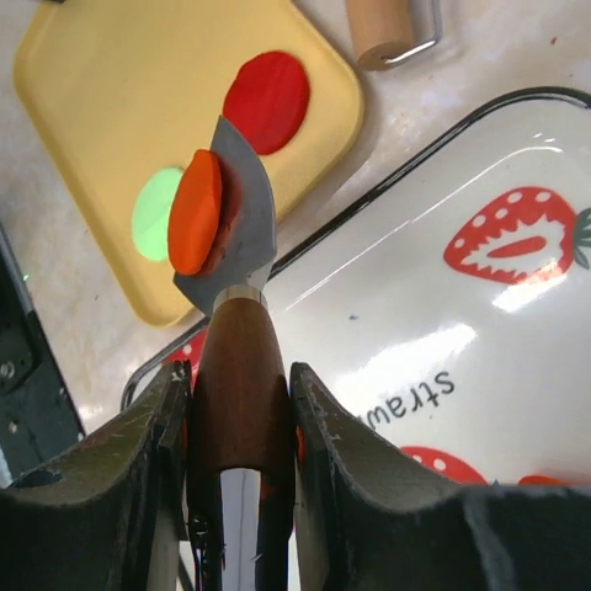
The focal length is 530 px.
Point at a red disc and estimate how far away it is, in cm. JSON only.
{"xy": [269, 95], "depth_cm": 32.7}
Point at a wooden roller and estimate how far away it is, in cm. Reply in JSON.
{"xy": [377, 24], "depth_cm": 26.4}
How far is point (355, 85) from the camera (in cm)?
29.3
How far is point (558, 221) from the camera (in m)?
0.243
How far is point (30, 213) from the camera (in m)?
0.487
